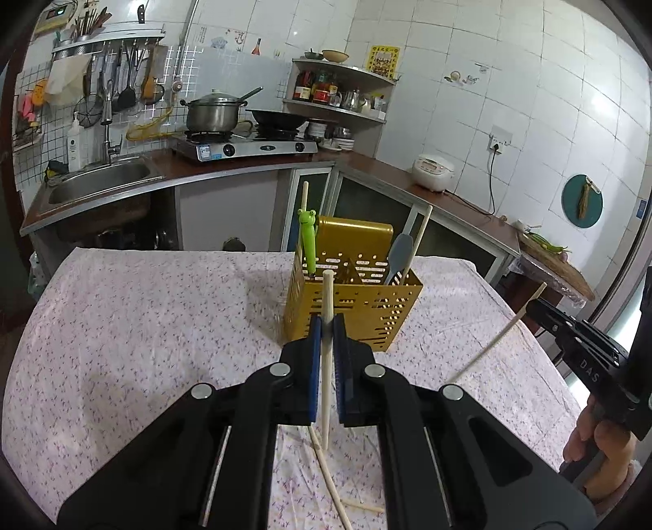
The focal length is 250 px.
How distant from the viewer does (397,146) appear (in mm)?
1653

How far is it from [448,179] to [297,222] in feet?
3.024

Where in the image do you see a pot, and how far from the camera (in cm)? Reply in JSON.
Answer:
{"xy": [214, 112], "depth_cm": 85.5}

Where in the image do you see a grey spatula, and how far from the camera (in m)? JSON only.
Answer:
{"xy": [397, 253], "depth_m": 0.336}

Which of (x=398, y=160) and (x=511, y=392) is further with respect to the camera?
(x=398, y=160)

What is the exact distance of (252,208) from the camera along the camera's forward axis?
1.179 m

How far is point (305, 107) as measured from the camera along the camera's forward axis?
62.71 inches

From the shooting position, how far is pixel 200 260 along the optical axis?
0.424 metres

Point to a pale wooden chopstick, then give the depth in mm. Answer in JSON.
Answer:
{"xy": [326, 367], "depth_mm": 121}

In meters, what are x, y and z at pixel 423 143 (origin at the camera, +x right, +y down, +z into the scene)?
(0.678, -0.814, 1.529)

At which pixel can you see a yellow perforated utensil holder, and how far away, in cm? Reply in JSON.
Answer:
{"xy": [355, 306], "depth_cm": 28.7}

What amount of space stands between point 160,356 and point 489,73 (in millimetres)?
2008

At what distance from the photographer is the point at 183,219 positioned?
86.6 centimetres

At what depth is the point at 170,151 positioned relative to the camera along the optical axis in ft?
3.298

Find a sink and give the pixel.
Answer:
(102, 184)

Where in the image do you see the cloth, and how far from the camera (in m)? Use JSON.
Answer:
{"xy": [143, 326], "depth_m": 0.275}

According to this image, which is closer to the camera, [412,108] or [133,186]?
[133,186]

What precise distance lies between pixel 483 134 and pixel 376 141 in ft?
2.674

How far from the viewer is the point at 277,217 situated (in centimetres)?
134.0

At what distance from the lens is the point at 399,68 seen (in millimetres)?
1394

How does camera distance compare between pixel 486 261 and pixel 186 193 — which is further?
pixel 486 261

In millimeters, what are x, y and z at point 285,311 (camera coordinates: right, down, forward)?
(-59, 75, 358)

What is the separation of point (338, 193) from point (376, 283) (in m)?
1.166
